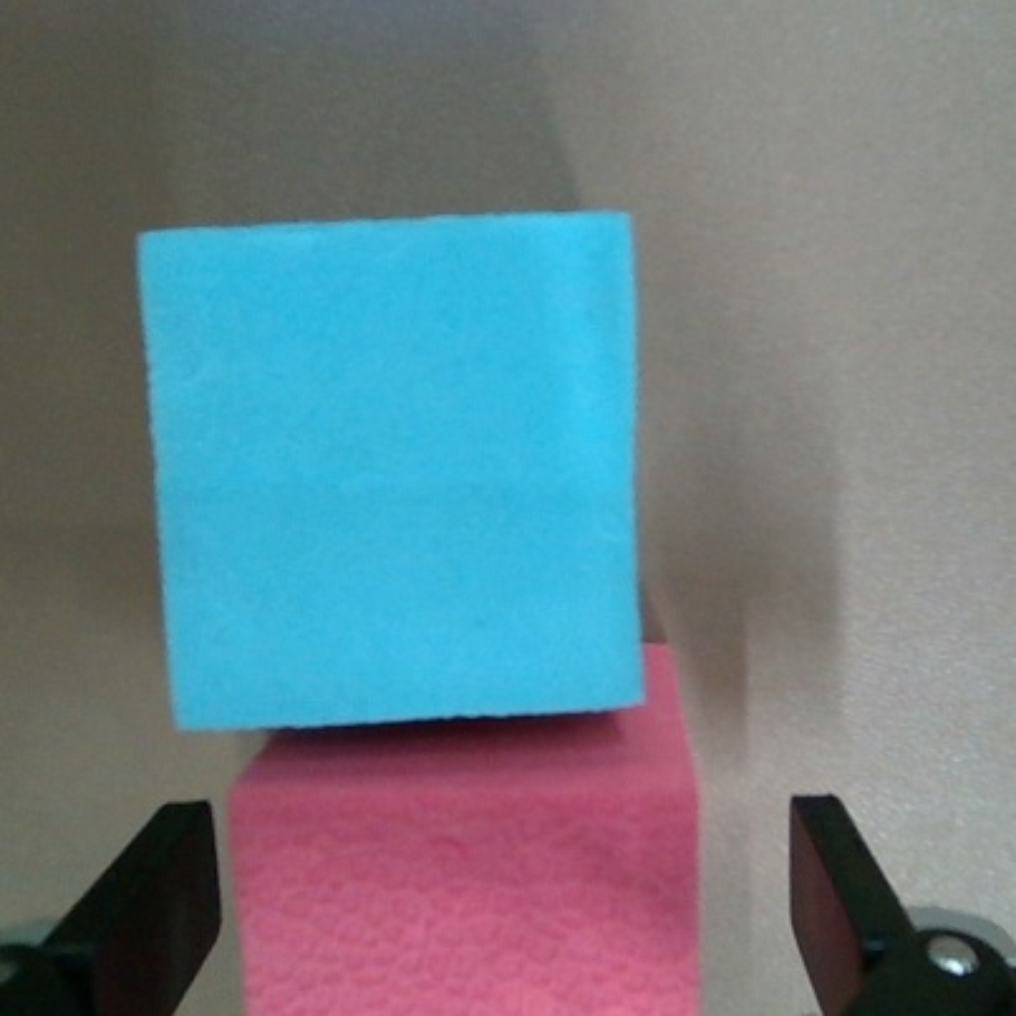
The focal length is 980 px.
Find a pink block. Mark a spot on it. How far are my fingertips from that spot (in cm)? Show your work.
Where the fingertips would meet: pixel (505, 812), depth ~ 16.4 cm
Pink block: pixel (460, 888), depth ~ 11.9 cm
Forward = object depth - fingertip depth = 11.9 - 16.4 = -4.5 cm
Right of the fingertips ~ -0.3 cm
Down from the fingertips ~ -0.7 cm
Total distance = sqrt(forward**2 + right**2 + down**2) = sqrt((-4.5)**2 + (-0.3)**2 + (-0.7)**2) = 4.6 cm
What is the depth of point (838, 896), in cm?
12.1
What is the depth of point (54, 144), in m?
0.18
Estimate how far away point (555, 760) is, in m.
0.12
